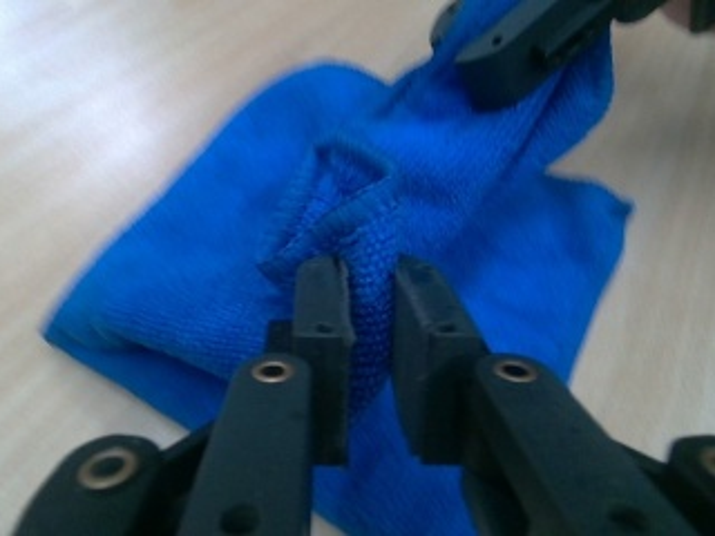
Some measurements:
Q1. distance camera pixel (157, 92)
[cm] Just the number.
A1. 22.7

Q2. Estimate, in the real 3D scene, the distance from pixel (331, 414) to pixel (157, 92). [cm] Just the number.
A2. 20.8

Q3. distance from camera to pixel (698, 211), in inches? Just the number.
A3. 8.5

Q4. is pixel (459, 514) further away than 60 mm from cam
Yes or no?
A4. Yes

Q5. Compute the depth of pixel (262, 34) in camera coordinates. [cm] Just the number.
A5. 26.6

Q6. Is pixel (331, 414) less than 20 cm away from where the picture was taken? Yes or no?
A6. Yes

